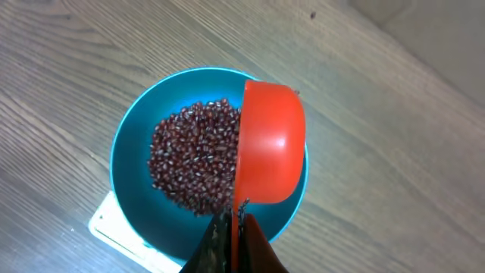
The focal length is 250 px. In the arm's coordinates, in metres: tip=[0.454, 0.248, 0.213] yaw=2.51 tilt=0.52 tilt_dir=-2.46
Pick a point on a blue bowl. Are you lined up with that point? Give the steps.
Blue bowl: at (167, 226)
Spot straight below the gripper: (218, 180)
Error right in the image ~ -0.049 m
Error up in the image ~ -0.042 m
Image right, in the arm's axes = (cos(yaw), sin(yaw)) = (cos(2.51), sin(2.51)) = (-0.807, 0.590)
Image up, in the arm's axes = (-sin(yaw), cos(yaw)) = (-0.590, -0.807)
Move = error right * image right + error up * image up = -0.049 * (-0.807, 0.590) + (-0.042) * (-0.590, -0.807) = (0.064, 0.005) m
New position = tip + move = (0.454, 0.248) + (0.064, 0.005) = (0.518, 0.253) m
Length of the move = sqrt(0.064**2 + 0.005**2) = 0.064 m
Lined up (within 0.02 m)? 0.064 >= 0.02, so no
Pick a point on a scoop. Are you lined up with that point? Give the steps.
Scoop: at (271, 127)
Spot straight below the gripper: (218, 180)
Error right in the image ~ 0.013 m
Error up in the image ~ 0.038 m
Image right, in the arm's axes = (cos(yaw), sin(yaw)) = (cos(2.51), sin(2.51)) = (-0.807, 0.590)
Image up, in the arm's axes = (-sin(yaw), cos(yaw)) = (-0.590, -0.807)
Move = error right * image right + error up * image up = 0.013 * (-0.807, 0.590) + 0.038 * (-0.590, -0.807) = (-0.033, -0.023) m
New position = tip + move = (0.454, 0.248) + (-0.033, -0.023) = (0.421, 0.225) m
Length of the move = sqrt((-0.033)**2 + (-0.023)**2) = 0.040 m
Lined up (within 0.02 m)? 0.040 >= 0.02, so no
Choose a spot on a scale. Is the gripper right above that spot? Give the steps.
Scale: at (110, 227)
Spot straight below the gripper: (218, 180)
Error right in the image ~ -0.118 m
Error up in the image ~ -0.057 m
Image right, in the arm's axes = (cos(yaw), sin(yaw)) = (cos(2.51), sin(2.51)) = (-0.807, 0.590)
Image up, in the arm's axes = (-sin(yaw), cos(yaw)) = (-0.590, -0.807)
Move = error right * image right + error up * image up = -0.118 * (-0.807, 0.590) + (-0.057) * (-0.590, -0.807) = (0.129, -0.024) m
New position = tip + move = (0.454, 0.248) + (0.129, -0.024) = (0.583, 0.224) m
Length of the move = sqrt(0.129**2 + (-0.024)**2) = 0.131 m
Lined up (within 0.02 m)? 0.131 >= 0.02, so no
